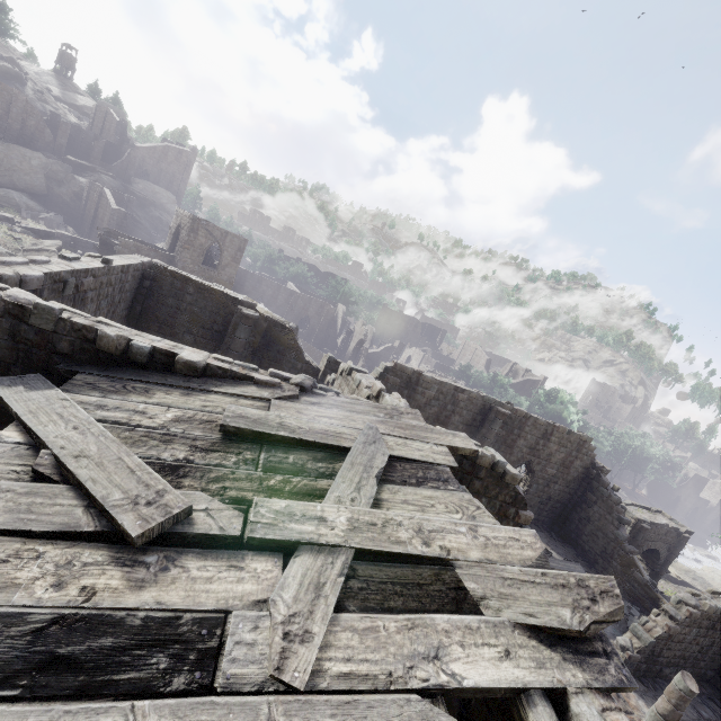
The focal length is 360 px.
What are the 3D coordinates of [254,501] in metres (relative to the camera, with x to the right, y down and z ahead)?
(-1.40, 1.86, 4.74)

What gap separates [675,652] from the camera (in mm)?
14688

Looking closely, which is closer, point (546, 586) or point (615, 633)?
point (546, 586)

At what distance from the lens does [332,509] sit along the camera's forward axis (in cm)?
492

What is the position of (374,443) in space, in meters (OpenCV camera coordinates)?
(0.26, 1.54, 6.70)

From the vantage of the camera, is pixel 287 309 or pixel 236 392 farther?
pixel 287 309

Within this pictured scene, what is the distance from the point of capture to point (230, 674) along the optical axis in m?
3.15

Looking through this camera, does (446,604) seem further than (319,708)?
Yes

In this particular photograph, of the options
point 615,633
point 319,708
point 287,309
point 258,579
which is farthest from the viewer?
point 287,309

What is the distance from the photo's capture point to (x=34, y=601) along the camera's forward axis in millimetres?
3287

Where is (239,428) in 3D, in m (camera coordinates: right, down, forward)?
(-2.02, 1.14, 6.02)

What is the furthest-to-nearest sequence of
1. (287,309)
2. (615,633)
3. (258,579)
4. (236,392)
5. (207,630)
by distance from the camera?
(287,309) → (615,633) → (236,392) → (258,579) → (207,630)

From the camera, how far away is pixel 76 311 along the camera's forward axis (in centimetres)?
705

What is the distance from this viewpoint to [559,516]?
24.9 m

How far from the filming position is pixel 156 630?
3.33 metres

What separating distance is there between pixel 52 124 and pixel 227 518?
81176 millimetres

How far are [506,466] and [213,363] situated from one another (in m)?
8.13

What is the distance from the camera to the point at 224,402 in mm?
6953

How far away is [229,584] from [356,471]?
97.6 inches

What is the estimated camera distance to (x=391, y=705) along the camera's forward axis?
10.5 ft

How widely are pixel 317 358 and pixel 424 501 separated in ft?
142

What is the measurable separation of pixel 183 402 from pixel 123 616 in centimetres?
378

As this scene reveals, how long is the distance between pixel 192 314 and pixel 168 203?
205ft
